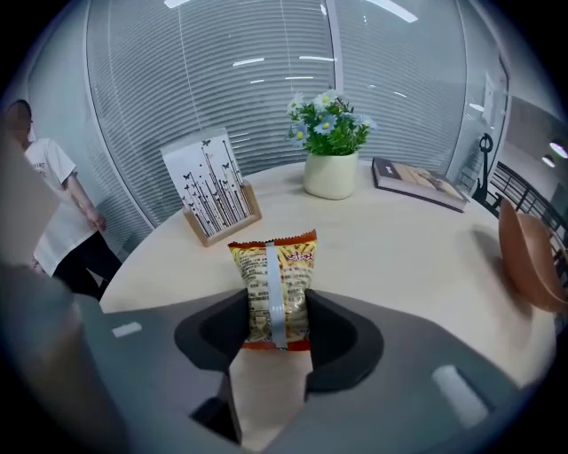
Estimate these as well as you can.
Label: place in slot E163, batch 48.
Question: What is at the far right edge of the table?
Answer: A brown bowl tipped on its side.

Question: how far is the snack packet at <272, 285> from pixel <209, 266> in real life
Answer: About 105 mm, straight-line.

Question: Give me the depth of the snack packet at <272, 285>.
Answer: 101 mm from the camera.

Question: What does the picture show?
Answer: A gripper holds a small snack packet over a round table with a few items on it, in a room with window blinds.

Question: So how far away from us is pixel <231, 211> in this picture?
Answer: Roughly 194 mm from the viewpoint.

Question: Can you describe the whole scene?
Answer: A pale round table stands in front of glass panels with blinds, holding a framed print, a potted plant with flowers, a book and a brown bowl. In the foreground, a dark gripper has a snack packet between its jaws. A person in a white top and dark trousers stands on the left.

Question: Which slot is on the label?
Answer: The label says slot E163.

